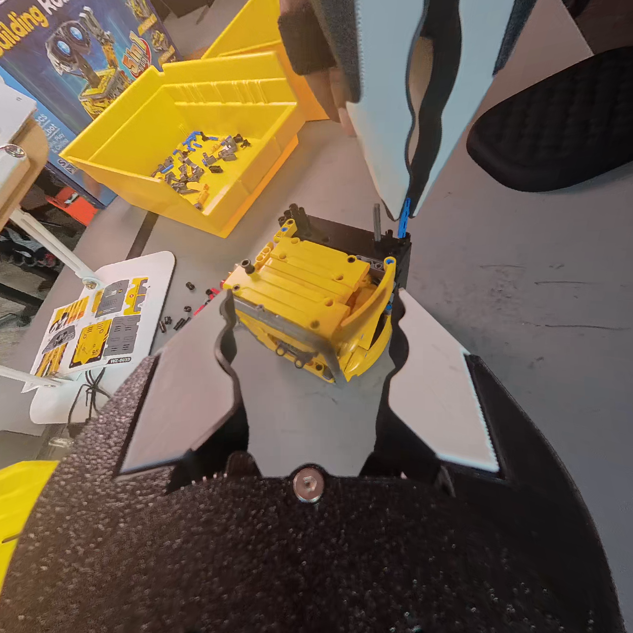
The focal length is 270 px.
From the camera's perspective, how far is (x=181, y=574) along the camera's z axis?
0.135 feet

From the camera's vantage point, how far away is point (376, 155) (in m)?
0.124

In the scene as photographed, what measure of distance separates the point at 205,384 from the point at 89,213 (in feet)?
7.416

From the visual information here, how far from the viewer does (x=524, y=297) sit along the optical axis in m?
0.212

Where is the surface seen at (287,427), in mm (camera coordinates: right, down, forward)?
(-25, 95, 227)

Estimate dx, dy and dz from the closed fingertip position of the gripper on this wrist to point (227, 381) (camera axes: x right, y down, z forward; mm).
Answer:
(-27, 34, -73)

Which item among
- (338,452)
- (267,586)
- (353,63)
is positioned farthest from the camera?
(338,452)

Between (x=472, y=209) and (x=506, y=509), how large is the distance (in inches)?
10.94

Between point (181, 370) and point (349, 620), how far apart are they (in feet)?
0.231

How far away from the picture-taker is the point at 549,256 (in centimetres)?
21.9

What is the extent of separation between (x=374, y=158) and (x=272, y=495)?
0.137 m

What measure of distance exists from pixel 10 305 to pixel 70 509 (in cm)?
270.7

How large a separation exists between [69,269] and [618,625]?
629 millimetres

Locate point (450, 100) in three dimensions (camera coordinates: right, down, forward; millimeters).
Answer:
(57, -92, 113)

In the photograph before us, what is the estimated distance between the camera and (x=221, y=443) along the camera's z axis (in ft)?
0.219

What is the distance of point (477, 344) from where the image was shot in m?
0.209

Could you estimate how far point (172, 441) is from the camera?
6.3 centimetres

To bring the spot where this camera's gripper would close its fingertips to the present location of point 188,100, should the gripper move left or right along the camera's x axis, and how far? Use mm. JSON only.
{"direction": "left", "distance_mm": 216}

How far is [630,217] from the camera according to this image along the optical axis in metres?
0.212

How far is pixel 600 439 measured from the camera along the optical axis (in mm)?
165

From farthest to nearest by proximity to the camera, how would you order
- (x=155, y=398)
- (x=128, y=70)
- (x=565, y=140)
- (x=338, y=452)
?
(x=128, y=70) → (x=565, y=140) → (x=338, y=452) → (x=155, y=398)

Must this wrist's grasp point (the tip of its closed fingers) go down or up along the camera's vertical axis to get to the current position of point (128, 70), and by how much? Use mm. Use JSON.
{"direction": "up", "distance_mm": 405}

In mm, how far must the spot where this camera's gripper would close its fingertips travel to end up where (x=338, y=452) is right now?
133

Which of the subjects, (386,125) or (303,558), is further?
(386,125)

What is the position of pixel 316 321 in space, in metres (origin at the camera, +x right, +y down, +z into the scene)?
(0.000, 0.003, 0.154)

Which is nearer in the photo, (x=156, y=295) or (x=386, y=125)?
(x=386, y=125)

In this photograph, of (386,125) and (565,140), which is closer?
(386,125)
